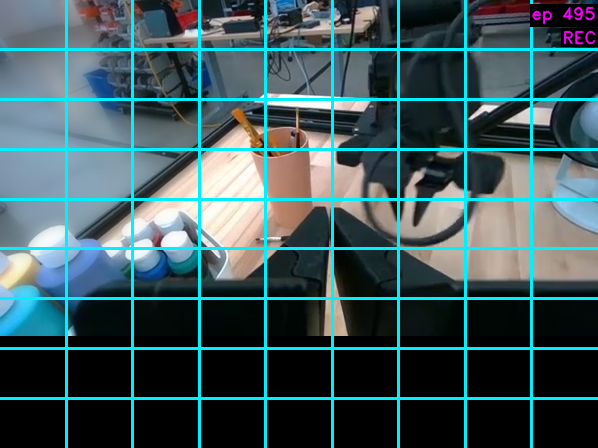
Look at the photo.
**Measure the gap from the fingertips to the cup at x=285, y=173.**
26.7 centimeters

